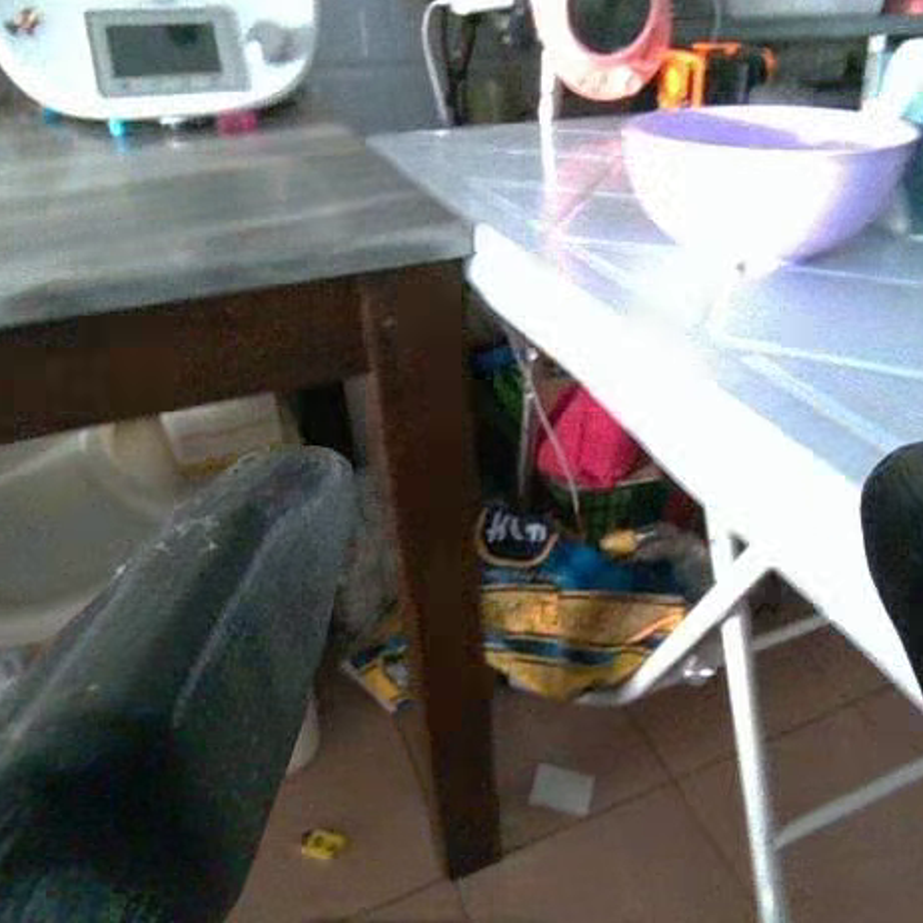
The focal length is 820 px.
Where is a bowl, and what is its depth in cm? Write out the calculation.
Location: (750, 184)
Edges: (632, 184), (898, 184)
Span in the image = 898 - 632 = 266 px
Real span ≈ 13.3 cm
Depth = focal length · real span / span in the image = 820 · 13.3 / 266 = 41.0 cm
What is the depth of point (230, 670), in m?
0.066
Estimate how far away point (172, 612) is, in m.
0.063
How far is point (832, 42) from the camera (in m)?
0.936
